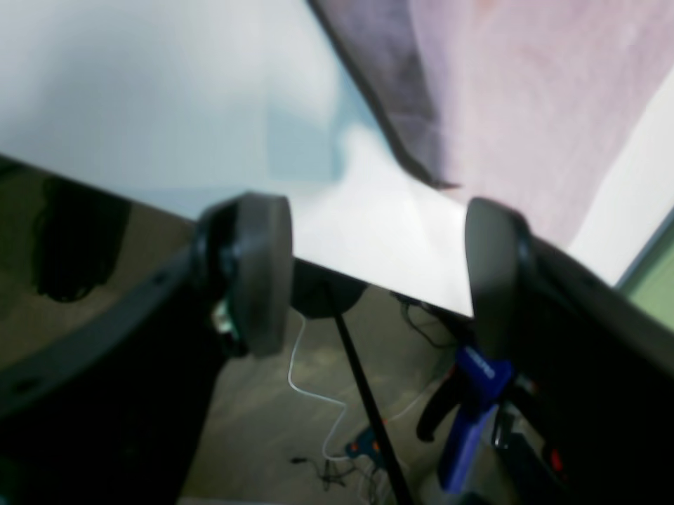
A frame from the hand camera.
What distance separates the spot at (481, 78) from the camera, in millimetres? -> Its depth is about 143 mm.
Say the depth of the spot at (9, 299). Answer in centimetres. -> Its depth is about 84 cm.
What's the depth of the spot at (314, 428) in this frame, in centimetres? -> The camera is 115 cm from the spot at (314, 428).
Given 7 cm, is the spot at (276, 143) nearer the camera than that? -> Nope
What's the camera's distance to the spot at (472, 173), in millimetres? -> It's 158 mm away.
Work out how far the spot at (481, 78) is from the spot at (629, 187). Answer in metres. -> I'd say 0.10 m.
